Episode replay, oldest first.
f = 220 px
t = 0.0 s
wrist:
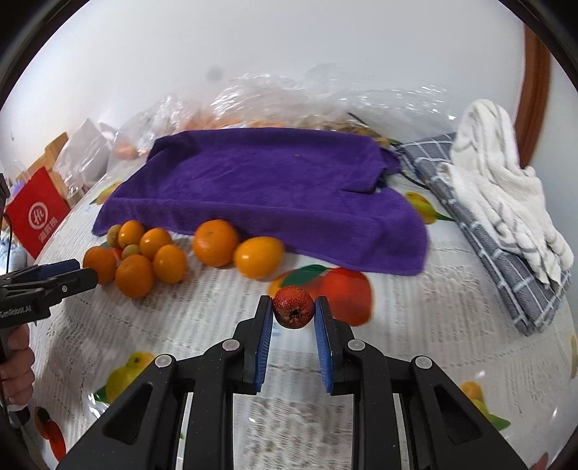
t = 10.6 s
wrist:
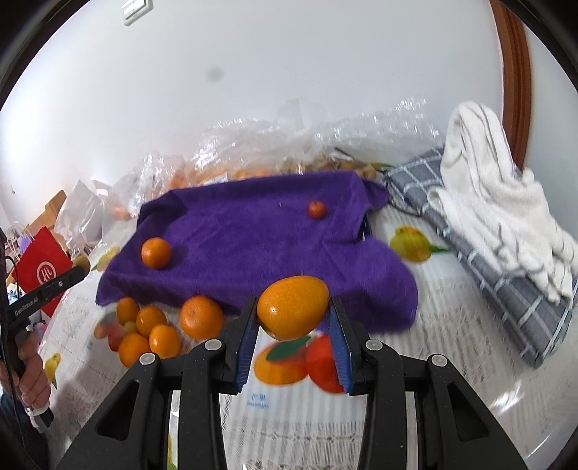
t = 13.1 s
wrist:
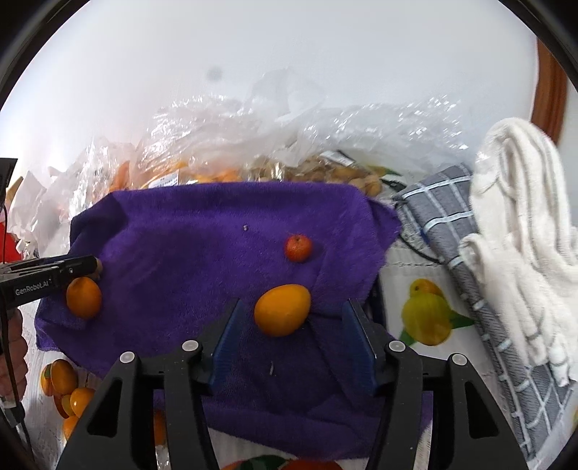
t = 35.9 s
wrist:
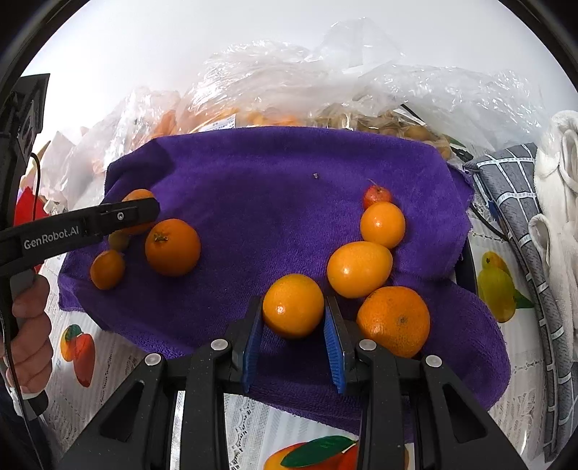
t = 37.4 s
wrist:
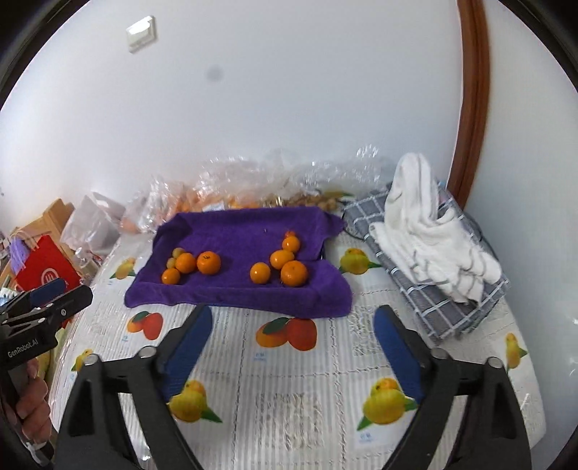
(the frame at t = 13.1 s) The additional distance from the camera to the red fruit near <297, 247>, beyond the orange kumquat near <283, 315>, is 1.9 inches.
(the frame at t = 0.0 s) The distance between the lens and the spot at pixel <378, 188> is 9.3 inches.
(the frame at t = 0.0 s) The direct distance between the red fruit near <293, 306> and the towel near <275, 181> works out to 7.7 inches.
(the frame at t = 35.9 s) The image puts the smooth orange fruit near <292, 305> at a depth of 4.0 inches.
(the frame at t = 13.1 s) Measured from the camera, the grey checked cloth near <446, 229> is 6.7 inches away.
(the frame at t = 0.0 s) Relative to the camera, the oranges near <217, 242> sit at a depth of 6.8 inches.
